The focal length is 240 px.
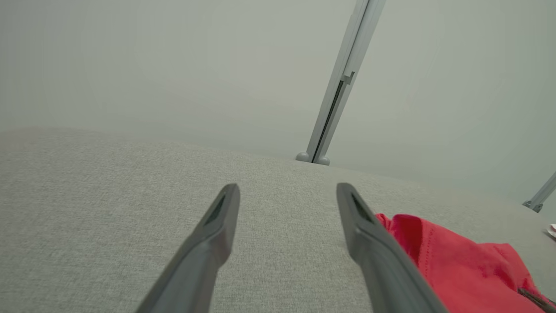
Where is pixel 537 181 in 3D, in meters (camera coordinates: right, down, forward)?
(1.074, 0.101, 0.905)

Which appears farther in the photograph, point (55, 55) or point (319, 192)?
point (55, 55)

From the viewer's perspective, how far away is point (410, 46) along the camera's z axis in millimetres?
647

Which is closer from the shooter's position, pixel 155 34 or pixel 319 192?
pixel 319 192

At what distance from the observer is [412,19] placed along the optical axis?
0.62 m

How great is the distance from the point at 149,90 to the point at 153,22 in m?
0.16

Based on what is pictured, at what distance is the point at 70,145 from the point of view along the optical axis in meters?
0.33

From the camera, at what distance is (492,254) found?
214 mm

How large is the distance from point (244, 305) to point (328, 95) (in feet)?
2.03

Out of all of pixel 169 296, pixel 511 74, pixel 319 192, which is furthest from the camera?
pixel 511 74

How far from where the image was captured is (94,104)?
669 millimetres

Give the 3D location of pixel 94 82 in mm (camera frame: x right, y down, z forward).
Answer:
(-457, -184, 643)

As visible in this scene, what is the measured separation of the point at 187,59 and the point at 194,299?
665 millimetres

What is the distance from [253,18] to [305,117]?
11.02 inches

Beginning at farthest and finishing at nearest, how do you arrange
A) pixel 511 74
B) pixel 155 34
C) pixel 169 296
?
1. pixel 511 74
2. pixel 155 34
3. pixel 169 296

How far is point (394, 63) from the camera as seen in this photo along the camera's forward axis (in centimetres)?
66.4

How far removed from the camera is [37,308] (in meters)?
0.15

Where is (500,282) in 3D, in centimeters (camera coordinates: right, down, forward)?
(21.4, 12.0, 20.7)

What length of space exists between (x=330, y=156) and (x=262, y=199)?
21.28 inches

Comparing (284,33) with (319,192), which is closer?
(319,192)

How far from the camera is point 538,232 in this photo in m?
0.40

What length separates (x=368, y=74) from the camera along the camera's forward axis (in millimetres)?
677

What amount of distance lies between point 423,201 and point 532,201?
103.5cm
